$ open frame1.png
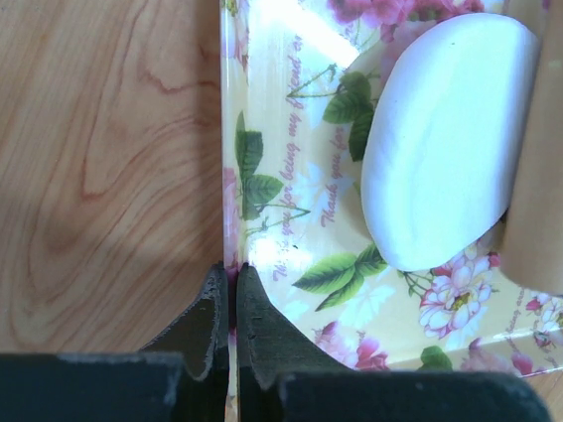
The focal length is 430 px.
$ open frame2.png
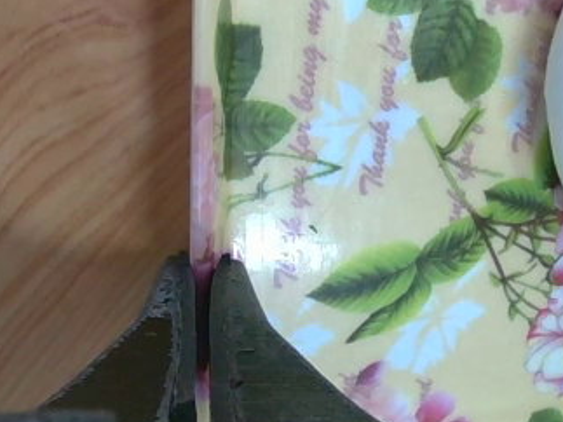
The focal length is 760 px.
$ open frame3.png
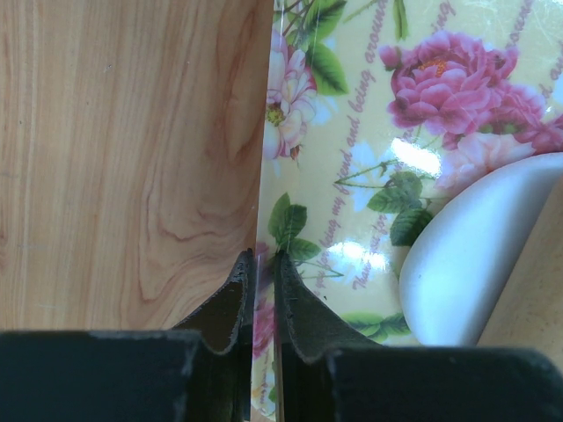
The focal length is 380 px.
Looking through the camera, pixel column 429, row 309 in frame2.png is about 17.4 centimeters away.
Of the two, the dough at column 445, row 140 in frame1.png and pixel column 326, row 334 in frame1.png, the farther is pixel column 326, row 334 in frame1.png.
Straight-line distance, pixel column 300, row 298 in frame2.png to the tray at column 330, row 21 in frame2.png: 5.7 centimeters.
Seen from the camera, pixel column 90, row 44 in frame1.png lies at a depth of 11.7 centimeters.
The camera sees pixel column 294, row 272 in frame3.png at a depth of 12.1 centimeters.
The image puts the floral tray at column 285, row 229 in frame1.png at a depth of 15.2 centimeters.
